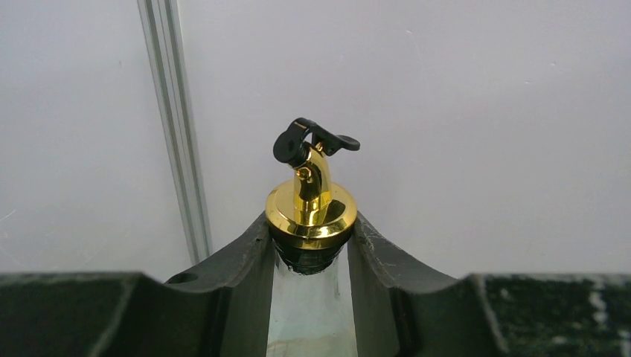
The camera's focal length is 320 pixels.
Query: At what distance from the camera does the spot at <100, 91> appear? Round it. Don't use digits.
Result: thirty-four centimetres
Query: how far between the spot at <100, 91> and the spot at <600, 242>
Round it. Don't use digits.
Result: sixty centimetres
Query: What distance separates the spot at <449, 78> from the camera? Round it. Don't use digits.
Result: thirty-four centimetres
Query: From this vantage point, how far off is the spot at <256, 255>? Round it. Don't use digits.
Result: nine centimetres
Query: Give me the range from the camera to the spot at <260, 123>. Round it. Don't use digits.
Result: forty-three centimetres
Query: If I'm looking through this camera, how far away is the spot at <588, 100>? Round it. Don't use digits.
Result: thirty-one centimetres
